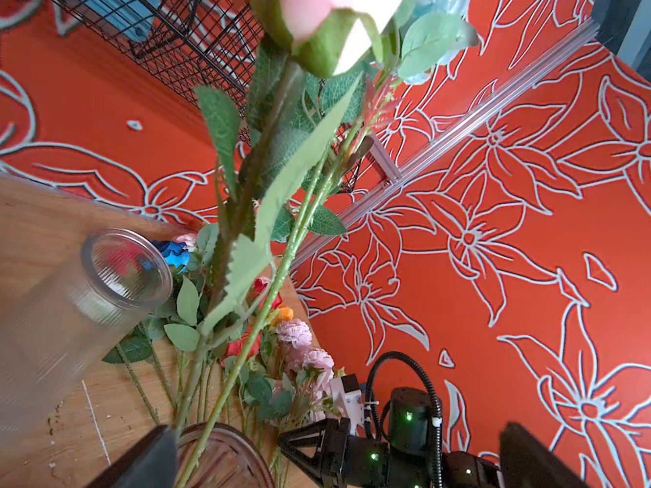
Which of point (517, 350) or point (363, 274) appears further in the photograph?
point (363, 274)

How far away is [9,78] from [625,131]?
3.451 feet

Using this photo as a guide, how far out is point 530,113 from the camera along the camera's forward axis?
0.797 meters

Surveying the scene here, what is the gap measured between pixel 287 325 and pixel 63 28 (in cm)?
51.5

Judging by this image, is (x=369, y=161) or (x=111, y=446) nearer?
(x=111, y=446)

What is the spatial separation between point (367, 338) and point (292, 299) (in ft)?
0.744

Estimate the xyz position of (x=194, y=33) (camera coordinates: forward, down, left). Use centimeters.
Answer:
(42.3, -24.6, 16.2)

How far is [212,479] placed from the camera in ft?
0.698

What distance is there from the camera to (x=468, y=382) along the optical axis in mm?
748

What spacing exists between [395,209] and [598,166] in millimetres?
460

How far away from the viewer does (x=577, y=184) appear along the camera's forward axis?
0.719 m

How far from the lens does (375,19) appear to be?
106 mm

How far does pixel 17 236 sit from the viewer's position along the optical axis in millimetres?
400

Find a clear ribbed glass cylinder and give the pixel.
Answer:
(52, 335)

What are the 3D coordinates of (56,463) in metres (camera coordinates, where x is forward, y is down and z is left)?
(0.311, 0.192, 0.250)

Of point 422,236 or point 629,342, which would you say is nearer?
point 629,342

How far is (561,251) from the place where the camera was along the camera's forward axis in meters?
0.710

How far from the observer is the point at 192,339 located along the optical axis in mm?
481
